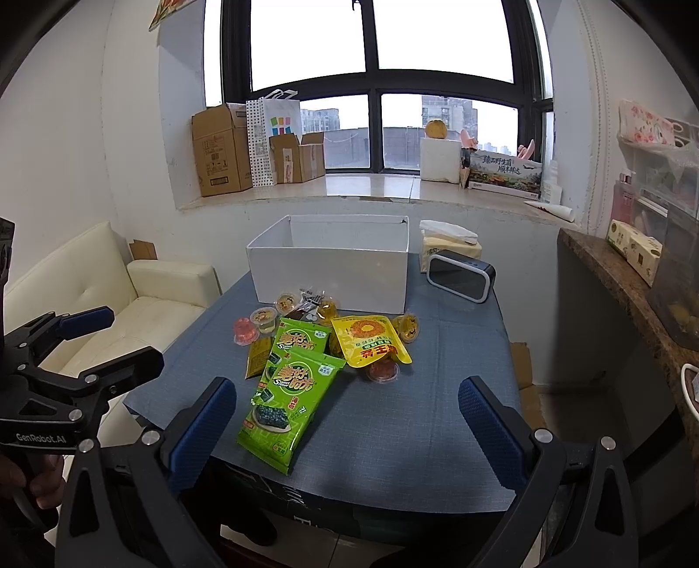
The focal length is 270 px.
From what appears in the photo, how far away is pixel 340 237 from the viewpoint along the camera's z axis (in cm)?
62.0

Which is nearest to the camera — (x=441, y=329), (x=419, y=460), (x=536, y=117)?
(x=419, y=460)

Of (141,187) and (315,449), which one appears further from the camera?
(141,187)

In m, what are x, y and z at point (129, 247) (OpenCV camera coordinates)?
(-1.183, -0.304, 1.109)

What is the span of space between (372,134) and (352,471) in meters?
1.268

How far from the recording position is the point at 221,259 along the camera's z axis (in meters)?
0.976

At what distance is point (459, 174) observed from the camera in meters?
0.893

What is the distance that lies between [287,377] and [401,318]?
0.632 feet

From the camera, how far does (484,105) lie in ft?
2.779

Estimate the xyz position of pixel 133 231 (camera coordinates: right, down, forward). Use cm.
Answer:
(-110.2, -36.9, 104.3)

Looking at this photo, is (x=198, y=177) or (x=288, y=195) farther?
(x=198, y=177)

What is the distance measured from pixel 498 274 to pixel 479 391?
752 mm

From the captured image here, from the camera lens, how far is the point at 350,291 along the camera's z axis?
46.0cm

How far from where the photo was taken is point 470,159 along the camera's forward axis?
2.625 ft

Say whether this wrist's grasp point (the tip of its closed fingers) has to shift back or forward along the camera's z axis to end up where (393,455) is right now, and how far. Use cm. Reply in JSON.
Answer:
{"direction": "forward", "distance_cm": 12.9}

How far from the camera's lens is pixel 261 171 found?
997 millimetres

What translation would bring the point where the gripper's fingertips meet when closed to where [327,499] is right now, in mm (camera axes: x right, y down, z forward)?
(-19, 167, 93)

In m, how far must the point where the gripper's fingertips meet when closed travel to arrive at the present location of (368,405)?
0.211

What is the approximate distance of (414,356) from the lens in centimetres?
38.1

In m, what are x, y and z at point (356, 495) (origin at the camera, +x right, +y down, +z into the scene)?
(0.012, 0.196, 0.221)

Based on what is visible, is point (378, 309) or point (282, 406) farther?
point (378, 309)

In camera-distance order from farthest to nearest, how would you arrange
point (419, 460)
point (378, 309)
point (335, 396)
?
1. point (378, 309)
2. point (335, 396)
3. point (419, 460)

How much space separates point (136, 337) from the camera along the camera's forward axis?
81.7cm

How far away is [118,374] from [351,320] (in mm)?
316

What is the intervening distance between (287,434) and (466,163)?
101.2 centimetres

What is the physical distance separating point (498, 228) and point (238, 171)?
0.957m

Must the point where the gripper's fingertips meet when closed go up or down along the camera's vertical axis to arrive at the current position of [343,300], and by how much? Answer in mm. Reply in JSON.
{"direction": "up", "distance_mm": 40}
